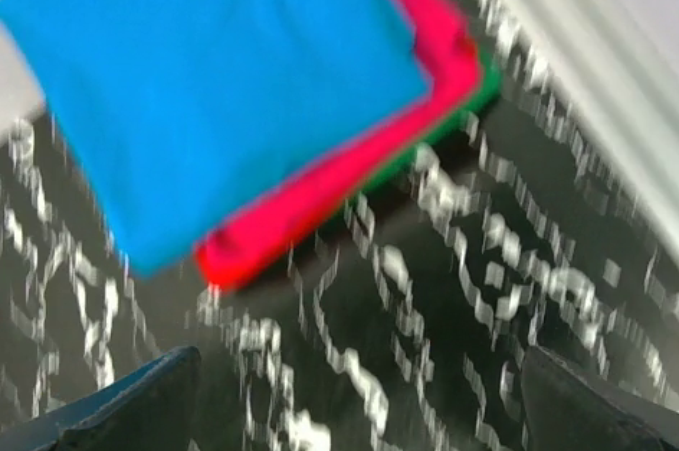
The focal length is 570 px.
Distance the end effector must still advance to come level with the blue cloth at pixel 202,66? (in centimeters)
Looks like 22.3 cm.
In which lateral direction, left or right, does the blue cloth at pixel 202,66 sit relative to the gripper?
Left, judging by the image.
